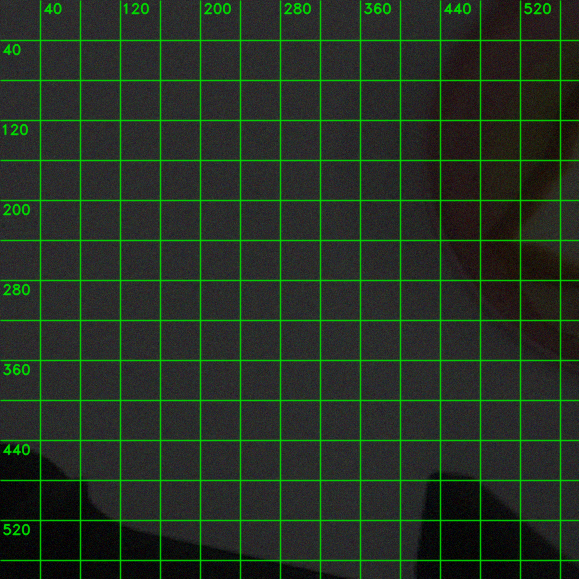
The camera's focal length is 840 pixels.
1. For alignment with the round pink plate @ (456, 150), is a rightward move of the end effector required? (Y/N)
Y
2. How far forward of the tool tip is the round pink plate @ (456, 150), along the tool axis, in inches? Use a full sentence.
The gripper's remaining advance to be level with the round pink plate @ (456, 150) is 11.6 inches.
